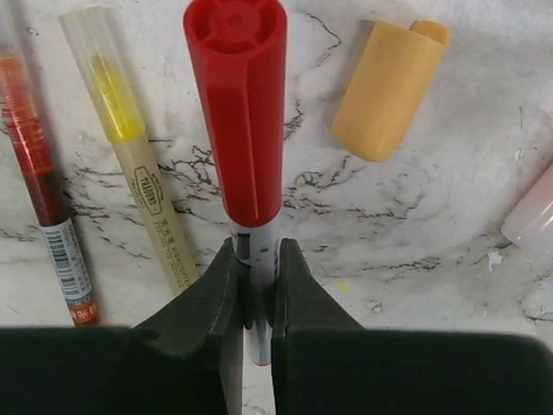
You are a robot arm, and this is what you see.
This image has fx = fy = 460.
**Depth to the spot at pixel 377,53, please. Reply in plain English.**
Maybe 0.133 m.

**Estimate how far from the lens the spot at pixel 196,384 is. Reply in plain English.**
0.065 m or so.

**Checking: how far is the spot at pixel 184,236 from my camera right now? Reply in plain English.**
Its depth is about 0.168 m.

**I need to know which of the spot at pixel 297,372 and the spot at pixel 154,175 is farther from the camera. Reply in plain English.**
My answer is the spot at pixel 154,175.

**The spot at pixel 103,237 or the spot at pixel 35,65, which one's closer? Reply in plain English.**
The spot at pixel 35,65 is the nearer one.

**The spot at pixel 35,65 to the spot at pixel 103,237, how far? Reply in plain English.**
Around 0.062 m, point to point.

